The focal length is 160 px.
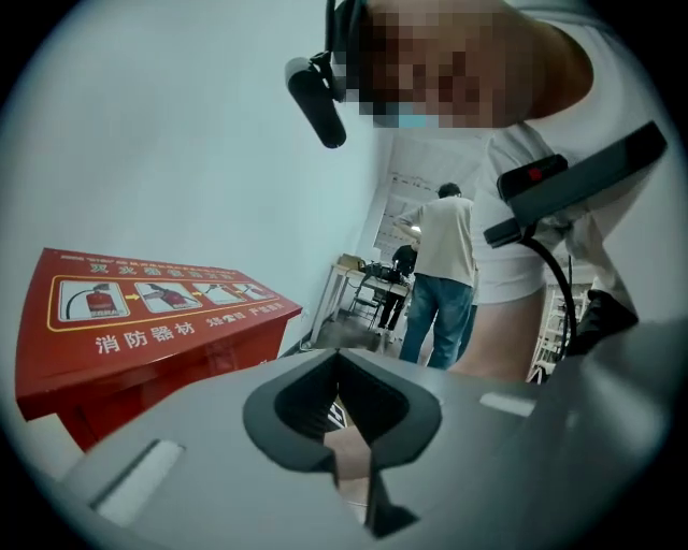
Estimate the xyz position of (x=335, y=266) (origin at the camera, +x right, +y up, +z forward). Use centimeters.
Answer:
(-6.5, 6.0, 133.2)

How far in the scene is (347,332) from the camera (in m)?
2.014

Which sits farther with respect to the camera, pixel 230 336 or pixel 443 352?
pixel 443 352

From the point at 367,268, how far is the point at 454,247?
2.192ft

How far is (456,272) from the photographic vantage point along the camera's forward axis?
79.8 cm

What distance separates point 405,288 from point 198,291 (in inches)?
47.44

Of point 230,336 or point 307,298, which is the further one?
point 307,298

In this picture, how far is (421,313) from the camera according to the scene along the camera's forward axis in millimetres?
940

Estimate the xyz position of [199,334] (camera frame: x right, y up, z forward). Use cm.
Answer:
(-11.4, -4.8, 9.9)

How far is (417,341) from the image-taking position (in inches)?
38.24

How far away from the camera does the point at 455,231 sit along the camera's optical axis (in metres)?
0.797

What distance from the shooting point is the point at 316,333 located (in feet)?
4.549

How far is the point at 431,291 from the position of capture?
0.906 m

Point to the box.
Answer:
[141, 321]

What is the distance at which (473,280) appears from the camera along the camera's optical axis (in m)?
0.789

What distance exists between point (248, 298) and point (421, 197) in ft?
11.020

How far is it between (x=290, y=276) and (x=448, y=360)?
3.362 feet
